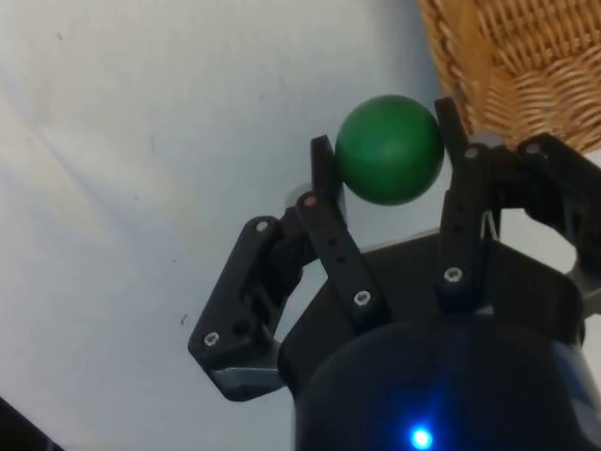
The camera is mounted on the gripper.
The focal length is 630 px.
Input: How much distance separates the camera from the basket near (530, 57)?
[A] 355 mm
[B] 171 mm
Output: A
Input: Which has the lower depth value, pixel (212, 285) or pixel (116, 148)?
[A] pixel (212, 285)
[B] pixel (116, 148)
Output: B
Input: What depth does the camera see pixel (134, 322) at?
[A] 279 mm
[B] 536 mm
Output: B
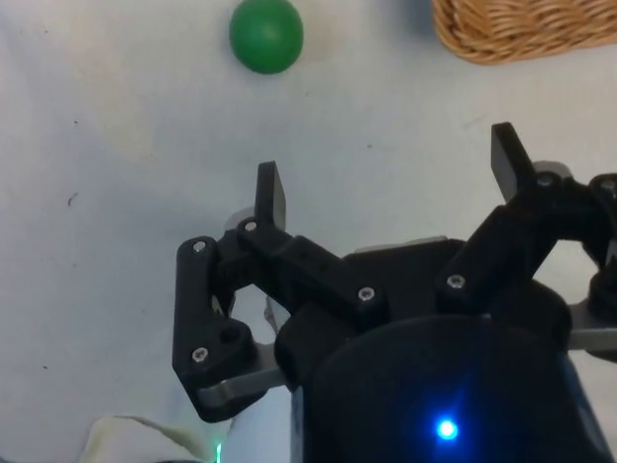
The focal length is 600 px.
Input: How much distance separates the camera from pixel (408, 50)?
[A] 386 mm
[B] 821 mm
Output: A
Input: Which has the lower depth value, the wicker basket near (531, 27) or pixel (244, 188)?
[A] the wicker basket near (531, 27)
[B] pixel (244, 188)
Output: A
Input: What depth does the camera see the green ball near (266, 31) at?
[A] 338 mm
[B] 688 mm
[C] 166 mm
[D] 1399 mm
Output: A
